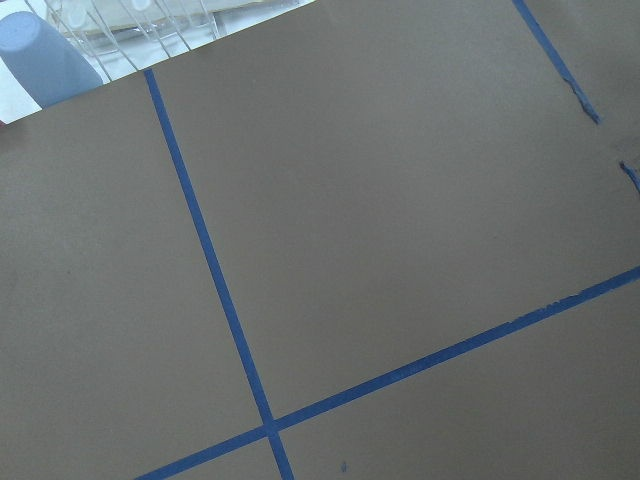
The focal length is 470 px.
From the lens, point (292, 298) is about 17 inches away.
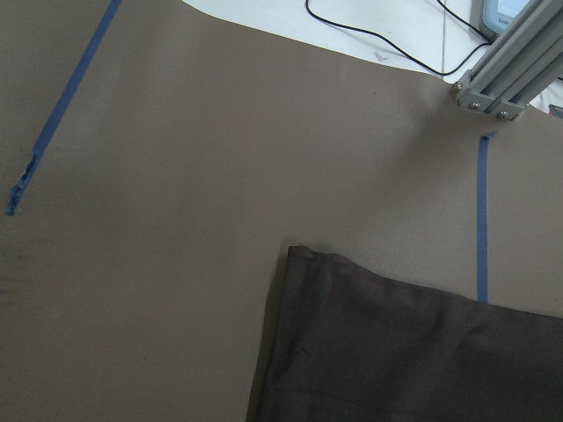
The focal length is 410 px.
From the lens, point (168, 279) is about 13 inches away.
